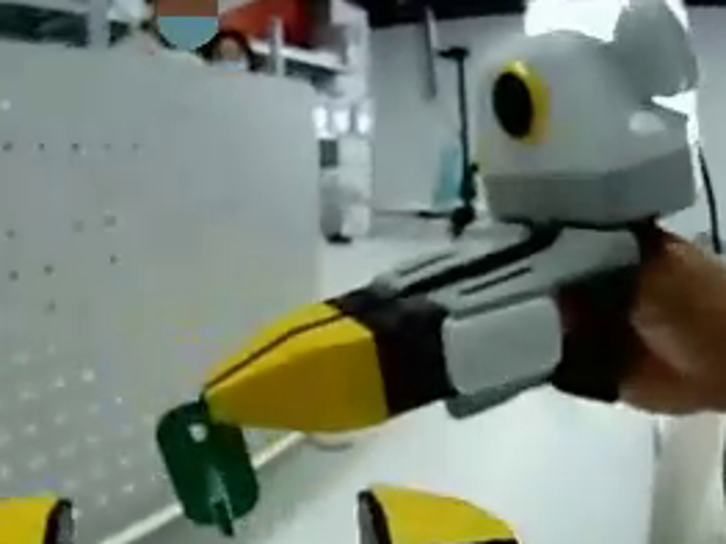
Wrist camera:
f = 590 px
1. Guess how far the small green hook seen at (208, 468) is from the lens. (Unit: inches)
Close to 6.2 in.
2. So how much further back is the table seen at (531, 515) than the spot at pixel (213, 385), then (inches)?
The table seen at (531, 515) sits 12.4 in further back.
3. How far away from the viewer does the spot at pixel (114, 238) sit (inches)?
Around 14.5 in.
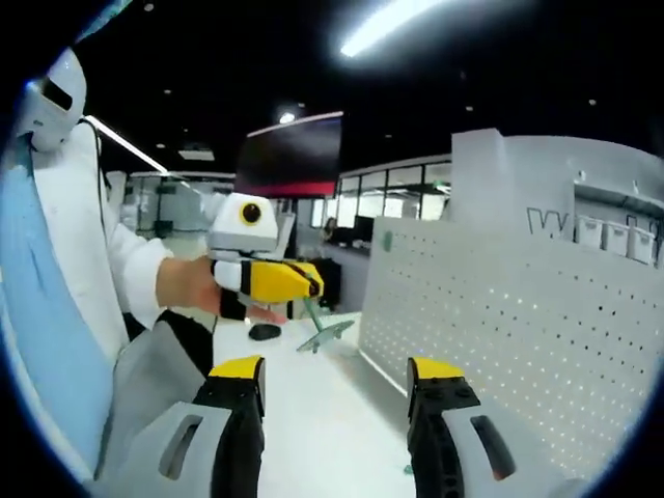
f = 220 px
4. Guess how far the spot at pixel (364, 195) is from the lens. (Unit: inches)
Close to 205.7 in.
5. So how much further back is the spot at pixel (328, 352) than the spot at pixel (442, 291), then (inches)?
The spot at pixel (328, 352) sits 8.5 in further back.
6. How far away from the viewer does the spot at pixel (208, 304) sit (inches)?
Around 9.2 in.
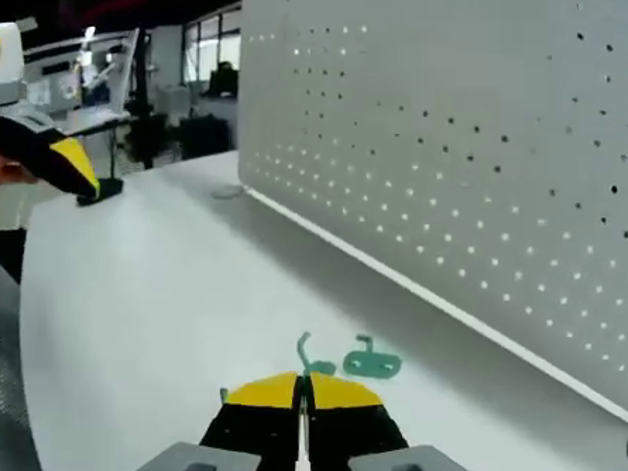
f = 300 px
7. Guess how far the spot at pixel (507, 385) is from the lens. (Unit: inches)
Close to 7.8 in.
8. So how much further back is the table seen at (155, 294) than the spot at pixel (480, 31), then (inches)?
The table seen at (155, 294) sits 3.8 in further back.
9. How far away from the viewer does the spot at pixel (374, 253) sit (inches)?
Around 13.2 in.
